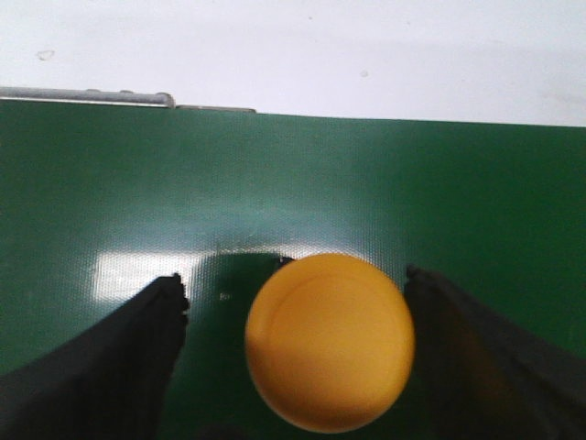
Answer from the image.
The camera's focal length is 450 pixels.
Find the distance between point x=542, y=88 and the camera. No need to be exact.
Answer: 27 cm
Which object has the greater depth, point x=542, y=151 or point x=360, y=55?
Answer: Point x=360, y=55
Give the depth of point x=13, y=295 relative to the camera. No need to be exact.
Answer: 17 cm
